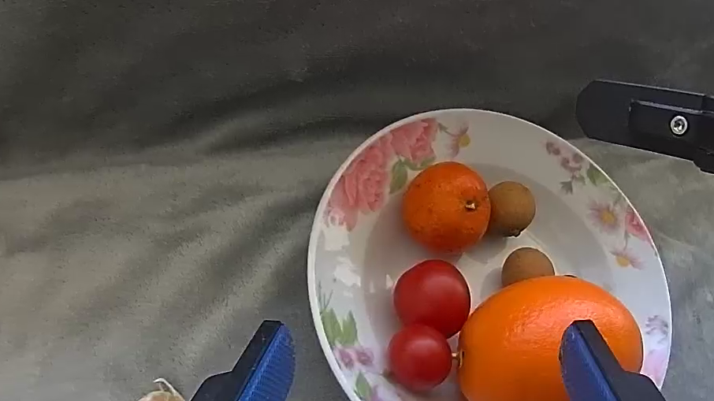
**Question:** Turn this picture through a half turn: is the plate near (588, 227) then on the left or right of it?
**Answer:** left

**Question:** Suppose a toy car drives from the plate near (588, 227) straight to the photo's left side. Does it have to cross the middle of the photo?
**Answer:** yes

